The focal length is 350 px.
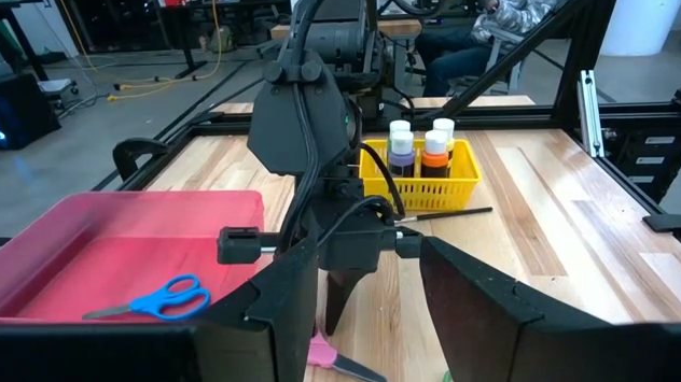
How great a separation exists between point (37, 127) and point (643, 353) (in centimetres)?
407.5

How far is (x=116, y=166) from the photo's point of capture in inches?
25.10

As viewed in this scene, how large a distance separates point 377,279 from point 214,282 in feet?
0.59

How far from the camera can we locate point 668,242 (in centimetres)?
39.1

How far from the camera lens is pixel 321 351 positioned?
305mm

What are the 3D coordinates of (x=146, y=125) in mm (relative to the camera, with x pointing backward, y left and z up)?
(-3071, 1714, 578)

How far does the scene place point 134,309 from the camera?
0.35m

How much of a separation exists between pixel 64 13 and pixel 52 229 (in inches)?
207.22

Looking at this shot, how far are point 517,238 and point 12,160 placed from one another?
3.53 meters

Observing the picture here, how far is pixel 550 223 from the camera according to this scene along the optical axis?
1.424 ft

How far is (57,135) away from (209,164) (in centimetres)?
330.6

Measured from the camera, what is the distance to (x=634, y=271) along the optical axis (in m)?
0.36

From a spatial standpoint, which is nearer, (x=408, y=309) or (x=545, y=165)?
(x=408, y=309)

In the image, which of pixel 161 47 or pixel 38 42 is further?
pixel 161 47

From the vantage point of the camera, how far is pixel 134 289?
0.39 meters

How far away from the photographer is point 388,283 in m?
0.37

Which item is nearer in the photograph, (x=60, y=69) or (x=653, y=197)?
(x=653, y=197)

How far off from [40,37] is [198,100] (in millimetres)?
2431

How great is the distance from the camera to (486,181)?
52.3 cm

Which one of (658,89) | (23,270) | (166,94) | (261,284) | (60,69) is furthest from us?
(60,69)

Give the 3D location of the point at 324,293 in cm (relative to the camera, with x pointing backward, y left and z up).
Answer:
(-36.6, 1.6, -10.8)

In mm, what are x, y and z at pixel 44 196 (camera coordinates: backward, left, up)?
(-2185, 1863, -35)

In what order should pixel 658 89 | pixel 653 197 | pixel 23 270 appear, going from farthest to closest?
1. pixel 658 89
2. pixel 653 197
3. pixel 23 270
